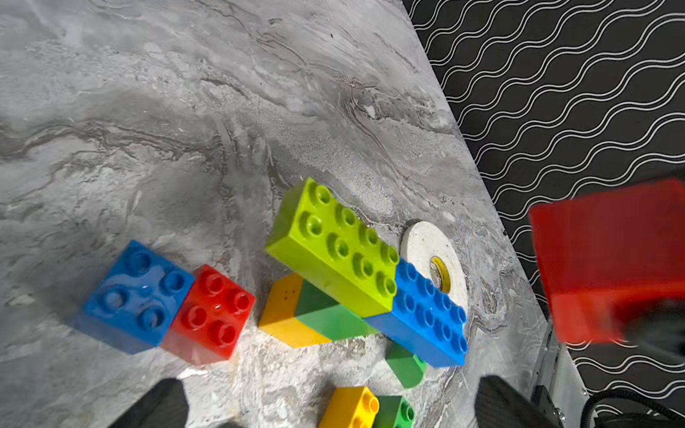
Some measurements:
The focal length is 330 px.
### What's the depth to point [673, 313]?
Options: 216 millimeters | 54 millimeters | 86 millimeters | 136 millimeters
86 millimeters

### What depth would a depth sensor at the camera report for point [557, 40]?
Options: 1550 millimeters | 2570 millimeters | 935 millimeters | 564 millimeters
564 millimeters

### Can you measure point [243, 87] to point [586, 351]?
Options: 722 millimeters | 348 millimeters | 501 millimeters | 242 millimeters
722 millimeters

### Depth to point [243, 87], please.
Options: 272 millimeters | 135 millimeters
272 millimeters

### How far are point [85, 283] and point [496, 364] from each other?
Options: 924 millimeters | 439 millimeters | 1948 millimeters
439 millimeters

### How much distance separates the camera from point [90, 403]?
Options: 142 millimeters | 309 millimeters
142 millimeters

### Depth of point [85, 283] from the viewer?
Options: 154 millimeters | 80 millimeters
154 millimeters

